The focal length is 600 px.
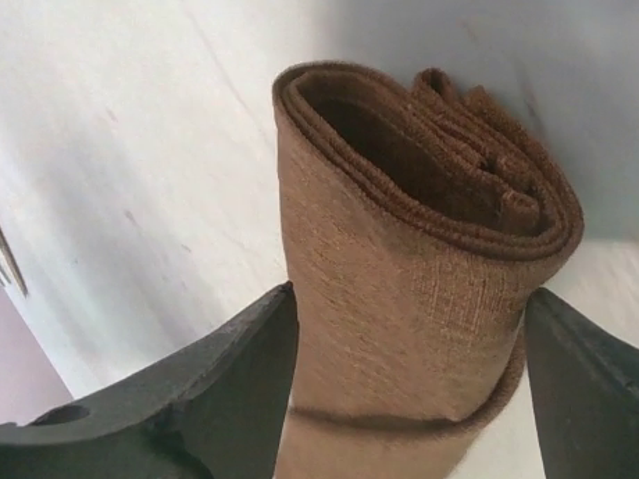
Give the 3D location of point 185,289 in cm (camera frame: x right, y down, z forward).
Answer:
(-7.5, 2.9, 36.3)

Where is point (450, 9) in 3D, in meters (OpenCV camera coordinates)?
(0.033, -0.058, 0.145)

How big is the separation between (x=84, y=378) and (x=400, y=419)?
601 millimetres

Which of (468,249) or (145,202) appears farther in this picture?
(145,202)

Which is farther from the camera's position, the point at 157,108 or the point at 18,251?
the point at 18,251

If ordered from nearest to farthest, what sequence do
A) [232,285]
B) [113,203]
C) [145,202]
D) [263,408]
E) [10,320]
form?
[263,408] < [232,285] < [145,202] < [113,203] < [10,320]

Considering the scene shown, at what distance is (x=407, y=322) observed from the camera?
0.476 feet

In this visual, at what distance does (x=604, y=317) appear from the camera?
153 mm

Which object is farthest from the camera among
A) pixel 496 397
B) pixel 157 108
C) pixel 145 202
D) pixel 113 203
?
pixel 113 203

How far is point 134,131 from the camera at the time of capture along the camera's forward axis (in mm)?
311

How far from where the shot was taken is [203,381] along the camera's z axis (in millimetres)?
92

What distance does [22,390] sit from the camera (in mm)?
869

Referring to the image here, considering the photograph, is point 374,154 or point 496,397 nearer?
point 374,154

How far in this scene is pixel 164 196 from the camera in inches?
12.65

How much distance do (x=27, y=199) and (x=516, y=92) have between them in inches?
18.15

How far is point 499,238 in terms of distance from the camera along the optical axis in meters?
0.123

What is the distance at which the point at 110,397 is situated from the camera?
89 mm

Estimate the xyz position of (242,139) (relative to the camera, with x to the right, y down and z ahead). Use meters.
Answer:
(-0.029, -0.039, 0.243)

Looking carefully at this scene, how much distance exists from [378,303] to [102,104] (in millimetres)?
231

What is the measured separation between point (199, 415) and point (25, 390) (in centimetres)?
88.4

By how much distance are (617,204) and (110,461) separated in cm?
12.1

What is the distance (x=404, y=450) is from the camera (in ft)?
0.631

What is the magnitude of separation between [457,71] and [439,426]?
10.1 cm
